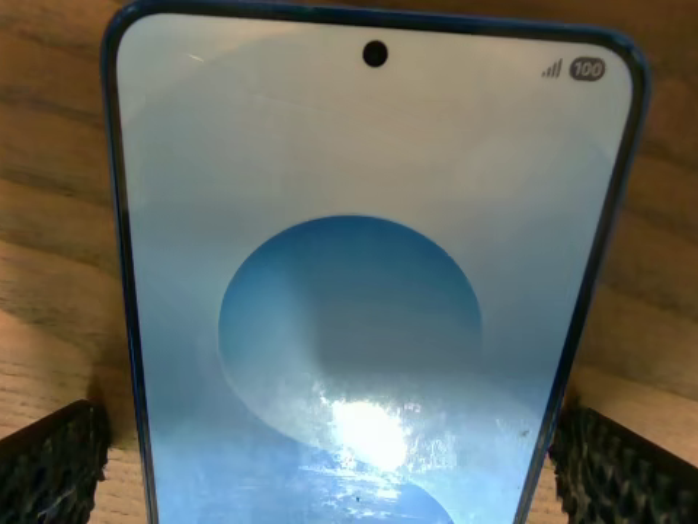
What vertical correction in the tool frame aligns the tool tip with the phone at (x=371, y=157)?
Just 2.2 inches up.
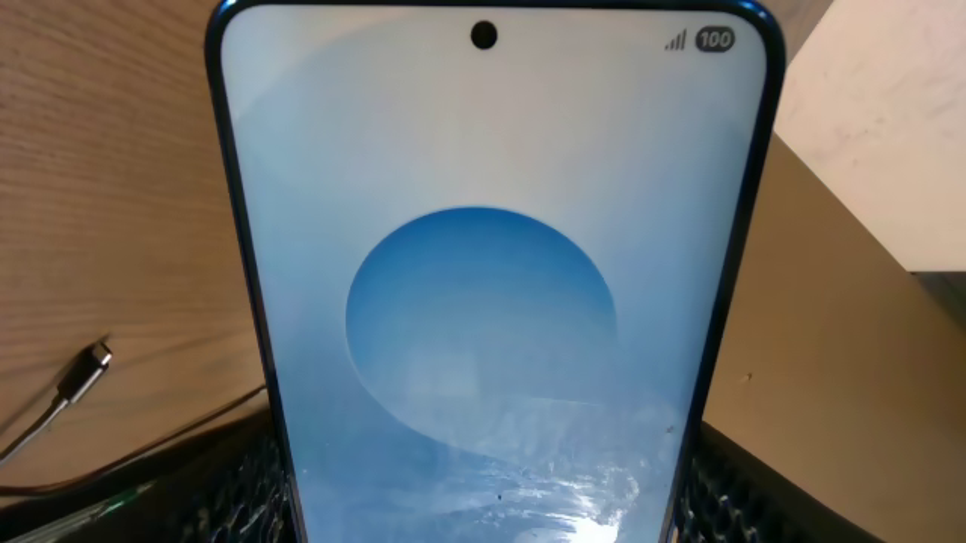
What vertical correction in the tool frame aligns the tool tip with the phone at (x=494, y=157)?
Just 2.2 inches up.
